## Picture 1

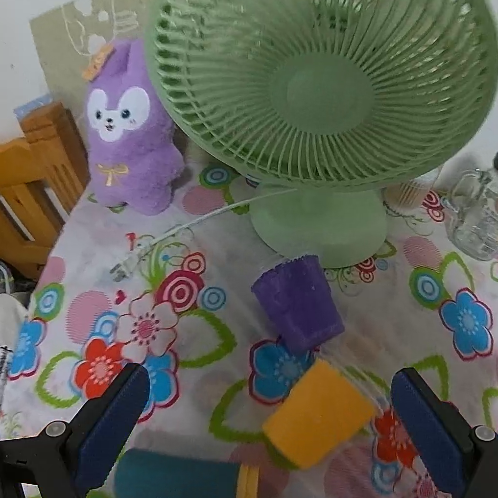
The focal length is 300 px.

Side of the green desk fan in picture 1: right.
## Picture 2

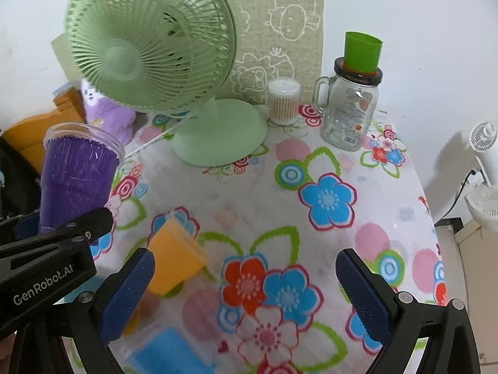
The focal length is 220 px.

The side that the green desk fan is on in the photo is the left.
